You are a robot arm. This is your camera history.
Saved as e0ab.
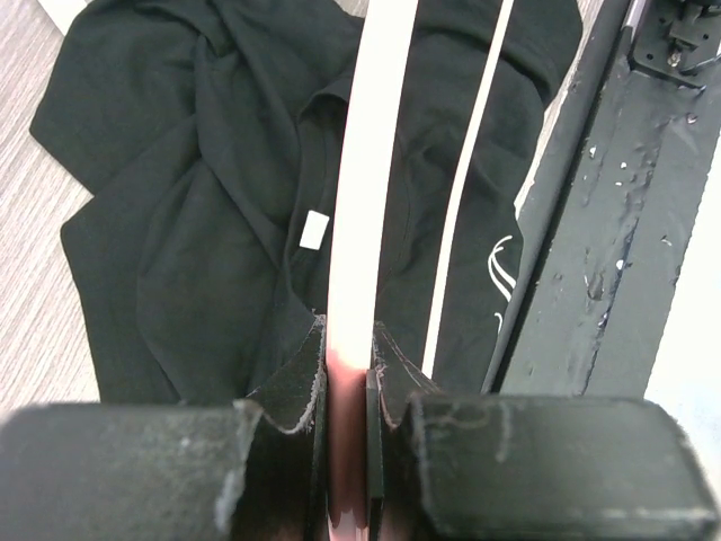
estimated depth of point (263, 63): 34.2 cm
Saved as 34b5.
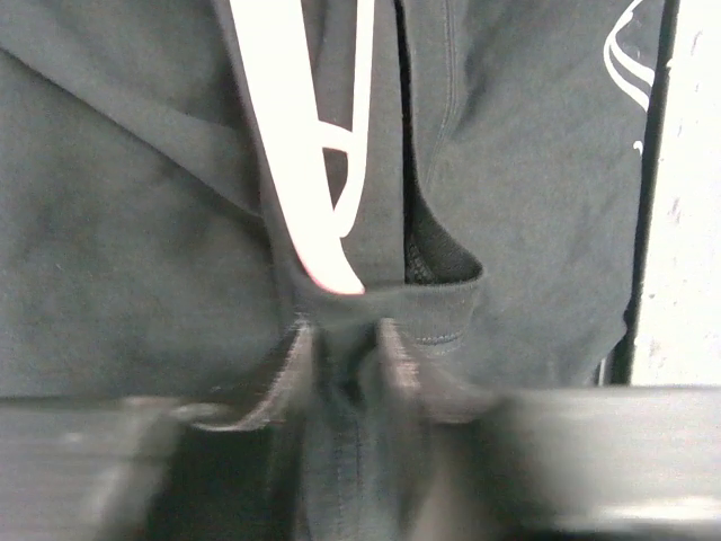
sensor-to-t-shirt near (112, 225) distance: 14.5 cm
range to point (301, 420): 8.7 cm
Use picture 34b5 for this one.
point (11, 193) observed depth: 12.8 cm
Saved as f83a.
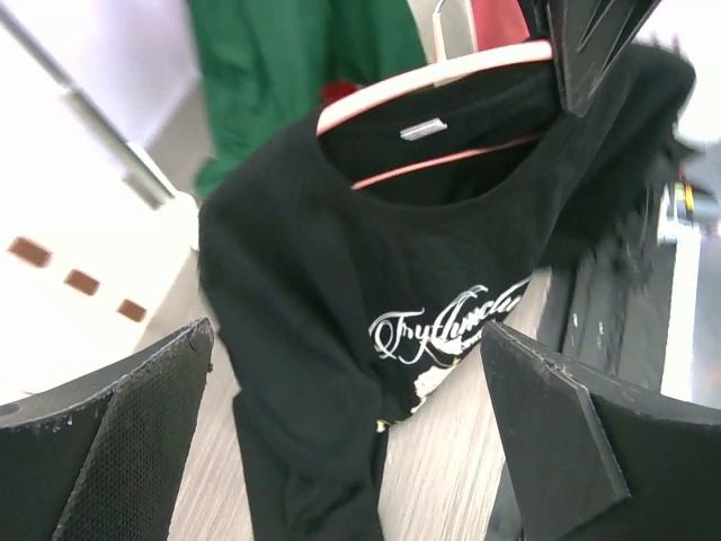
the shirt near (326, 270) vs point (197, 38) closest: The shirt near (326, 270)
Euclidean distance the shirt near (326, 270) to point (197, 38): 48.1 cm
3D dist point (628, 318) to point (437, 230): 31.9 cm
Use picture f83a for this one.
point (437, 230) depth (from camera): 33.7 cm
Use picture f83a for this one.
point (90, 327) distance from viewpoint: 54.3 cm
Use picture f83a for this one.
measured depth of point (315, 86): 54.0 cm
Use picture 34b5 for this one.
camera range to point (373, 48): 14.3 cm
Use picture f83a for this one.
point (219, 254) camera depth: 35.1 cm
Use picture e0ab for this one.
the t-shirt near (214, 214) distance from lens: 31.2 cm
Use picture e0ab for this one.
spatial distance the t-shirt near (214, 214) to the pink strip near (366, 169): 24.6 cm
